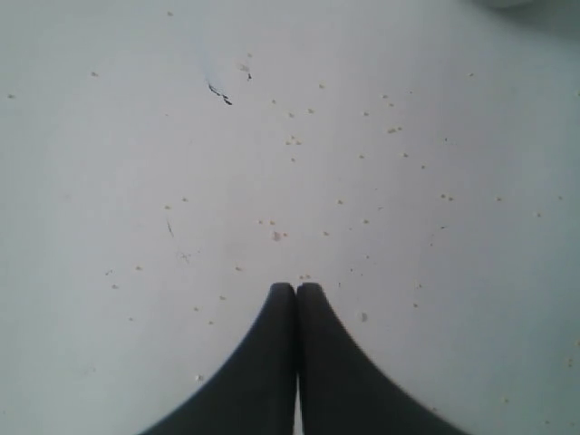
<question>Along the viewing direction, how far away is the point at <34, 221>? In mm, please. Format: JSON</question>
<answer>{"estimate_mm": 211}</answer>
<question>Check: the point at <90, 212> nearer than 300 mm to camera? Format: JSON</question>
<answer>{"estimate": true}</answer>
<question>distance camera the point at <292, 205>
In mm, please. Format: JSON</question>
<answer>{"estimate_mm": 222}</answer>
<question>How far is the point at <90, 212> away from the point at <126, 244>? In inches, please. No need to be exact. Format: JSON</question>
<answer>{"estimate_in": 1}</answer>
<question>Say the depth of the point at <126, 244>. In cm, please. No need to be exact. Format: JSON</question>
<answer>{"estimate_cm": 22}</answer>
